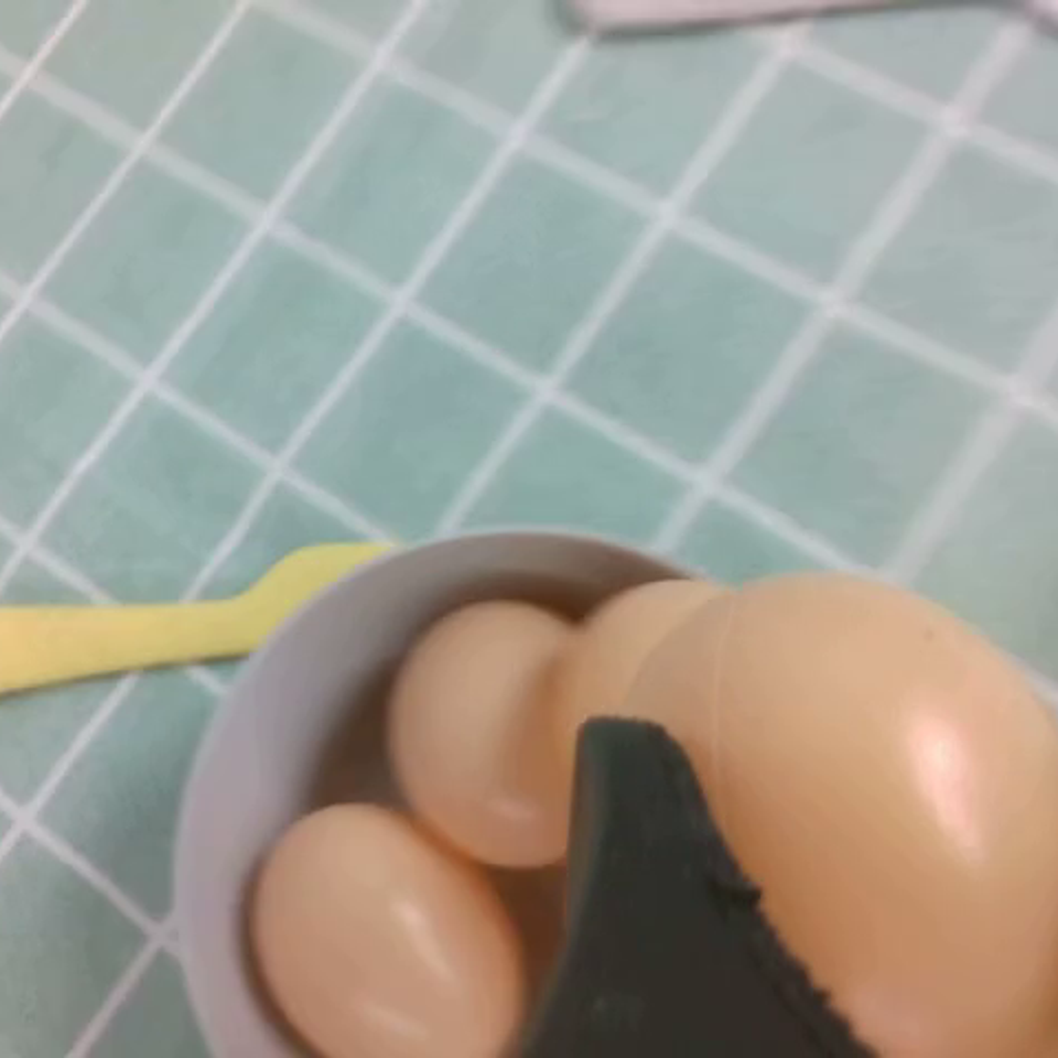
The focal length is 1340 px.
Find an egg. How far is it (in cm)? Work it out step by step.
Location: (386, 953)
Opposite edges: (252, 931), (512, 931)
Apparent span = 512 - 252 = 260 px
True span: about 4.7 cm
Depth = focal length * true span / apparent span = 1340 * 4.7 / 260 = 24.2 cm
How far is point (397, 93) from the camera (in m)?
0.328
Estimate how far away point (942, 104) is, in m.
0.292
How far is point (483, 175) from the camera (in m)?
0.316
